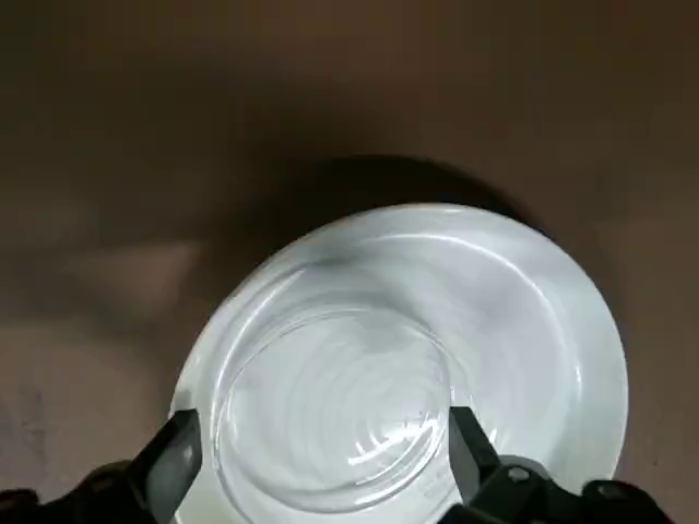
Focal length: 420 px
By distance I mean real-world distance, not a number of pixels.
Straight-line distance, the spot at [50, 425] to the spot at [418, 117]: eighteen centimetres.
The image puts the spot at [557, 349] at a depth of eighteen centimetres.
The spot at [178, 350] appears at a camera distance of sixteen centimetres.
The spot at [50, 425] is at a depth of fifteen centimetres.
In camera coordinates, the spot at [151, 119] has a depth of fourteen centimetres.
